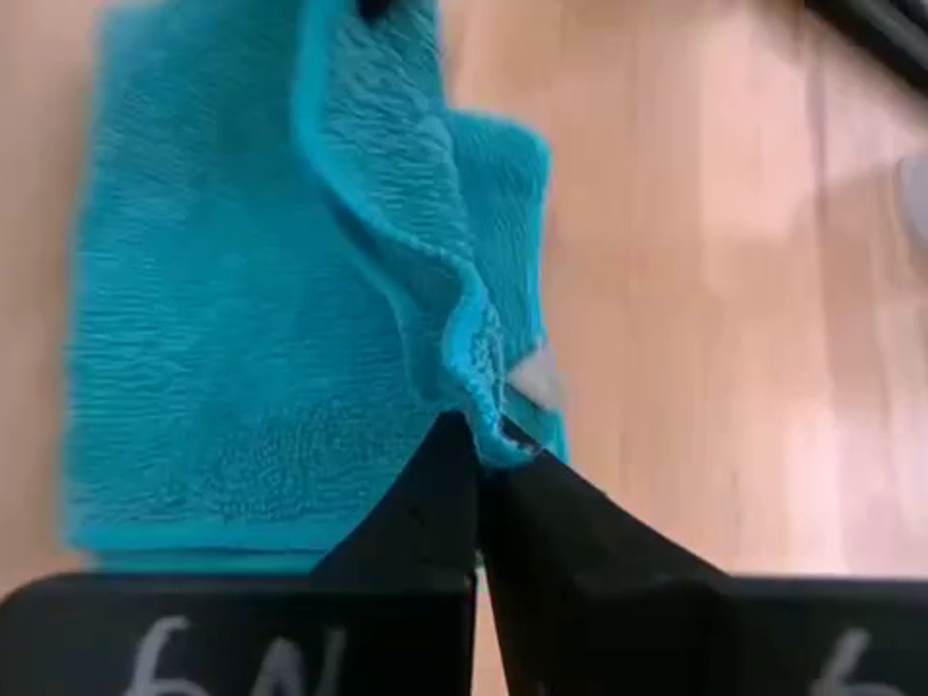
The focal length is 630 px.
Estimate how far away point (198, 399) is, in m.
0.17
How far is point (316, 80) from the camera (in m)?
0.13
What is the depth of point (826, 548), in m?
0.30
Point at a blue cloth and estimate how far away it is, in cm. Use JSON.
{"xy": [306, 290], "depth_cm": 18.4}
